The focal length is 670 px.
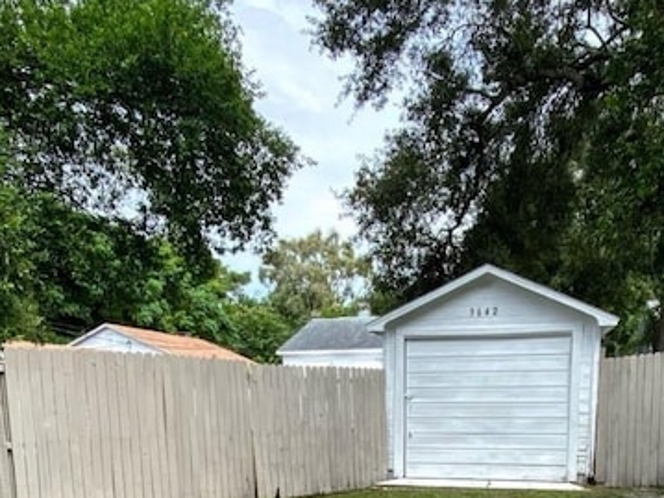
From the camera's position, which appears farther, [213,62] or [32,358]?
[213,62]

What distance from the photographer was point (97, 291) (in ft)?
33.8

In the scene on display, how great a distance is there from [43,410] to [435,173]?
7.89 meters

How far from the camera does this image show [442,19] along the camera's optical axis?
11.0 metres

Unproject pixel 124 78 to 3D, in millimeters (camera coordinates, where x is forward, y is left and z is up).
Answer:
(8643, 2451, 2018)

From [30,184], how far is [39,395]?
12.9ft

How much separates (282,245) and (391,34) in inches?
1207

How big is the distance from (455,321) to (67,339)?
19.6 m

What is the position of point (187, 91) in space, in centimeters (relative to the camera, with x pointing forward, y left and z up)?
(897, 178, 196)

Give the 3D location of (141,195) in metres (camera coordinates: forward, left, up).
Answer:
(9.73, 2.59, 0.71)

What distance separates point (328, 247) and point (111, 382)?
36.0m

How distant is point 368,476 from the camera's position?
8.80 meters

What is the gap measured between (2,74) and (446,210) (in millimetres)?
7208

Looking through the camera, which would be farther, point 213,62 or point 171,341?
point 171,341

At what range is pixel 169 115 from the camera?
9128mm

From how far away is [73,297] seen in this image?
10013 mm

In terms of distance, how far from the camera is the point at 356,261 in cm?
3992

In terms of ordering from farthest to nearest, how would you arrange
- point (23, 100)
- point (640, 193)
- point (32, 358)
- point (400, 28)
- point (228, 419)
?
point (400, 28) > point (23, 100) > point (228, 419) > point (32, 358) > point (640, 193)

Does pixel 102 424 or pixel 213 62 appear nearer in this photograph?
pixel 102 424

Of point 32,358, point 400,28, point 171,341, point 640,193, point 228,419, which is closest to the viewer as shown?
point 640,193

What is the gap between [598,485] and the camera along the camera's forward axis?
317 inches

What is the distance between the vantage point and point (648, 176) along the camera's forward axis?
443 cm

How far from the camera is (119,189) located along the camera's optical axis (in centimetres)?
967
